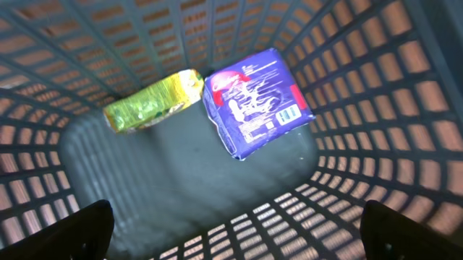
- Is the gripper going to be short of the wipes pack seen at 253,97 even after moving 9.6 cm in the direction it points? True or false?
- true
- Quick sanity check: is the crinkled pale green wipes packet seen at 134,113 closer than 16 cm to the end effector tips? True or false?
- false
- How far must I push the gripper forward so the fingertips line up with the barcode?
- 23.1 cm
- Which direction, left or right, aligns the end effector with the wipes pack seen at 253,97?
- right
- which way to nudge the arm for the barcode, left or right
- right
